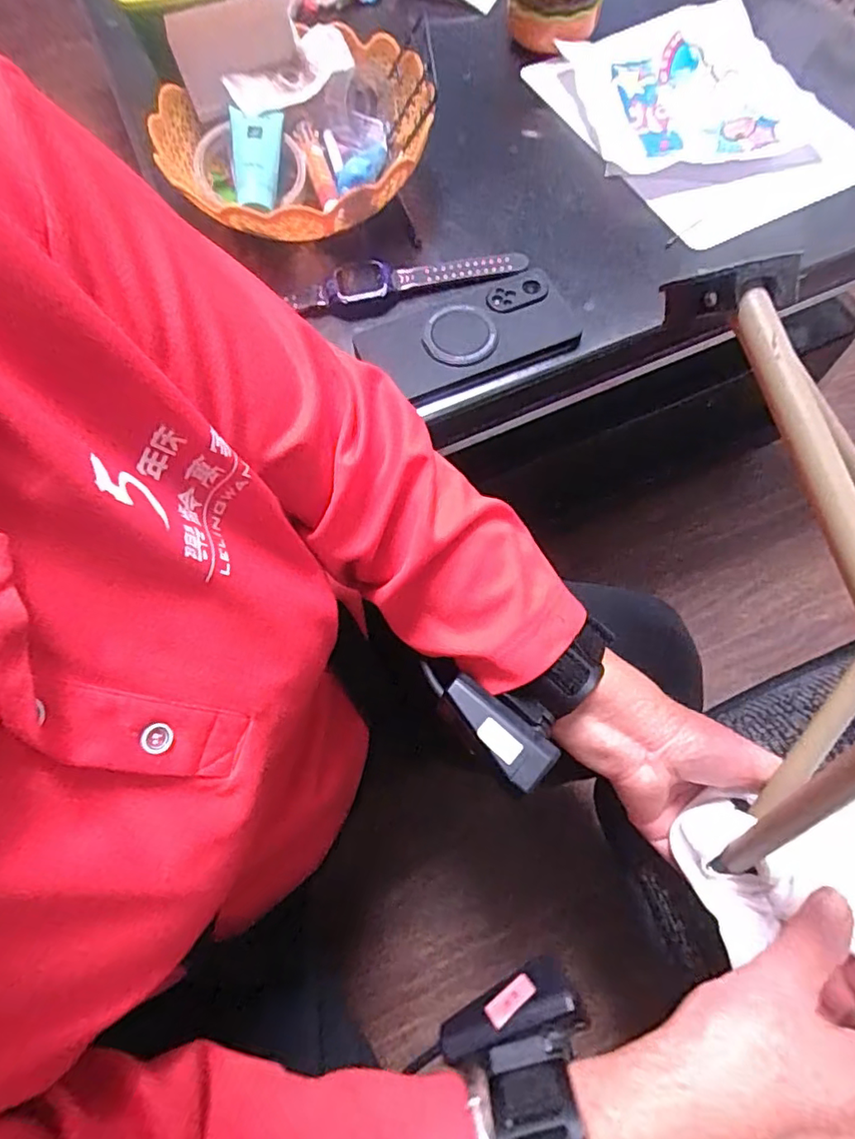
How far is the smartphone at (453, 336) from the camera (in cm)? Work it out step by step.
Opposite edges: (360, 358), (555, 287)
Real span across the line of sight: about 15.9 cm
Span in the image = sqrt((555 - 360)^2 + (358 - 287)^2) = 208 px
Focal length: about 570 px
Depth = focal length * real span / span in the image = 570 * 15.9 / 208 = 43.6 cm
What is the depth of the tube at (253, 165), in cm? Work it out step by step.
Opposite edges: (264, 113), (260, 210)
Real span across the line of sight: about 7.7 cm
Span in the image = sqrt((264 - 260)^2 + (210 - 113)^2) = 97 px
Depth = focal length * real span / span in the image = 570 * 7.7 / 97 = 45.2 cm
